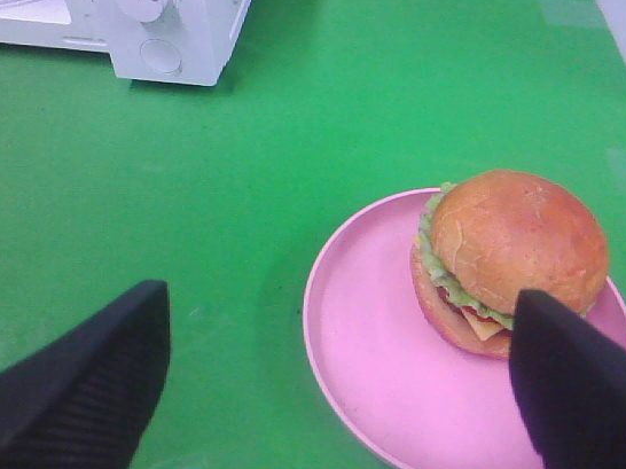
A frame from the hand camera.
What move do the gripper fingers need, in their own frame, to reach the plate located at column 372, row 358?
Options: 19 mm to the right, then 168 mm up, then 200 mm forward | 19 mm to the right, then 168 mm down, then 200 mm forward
19 mm to the right, then 168 mm down, then 200 mm forward
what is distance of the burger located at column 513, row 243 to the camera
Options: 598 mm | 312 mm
312 mm
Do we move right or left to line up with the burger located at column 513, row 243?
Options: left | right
right
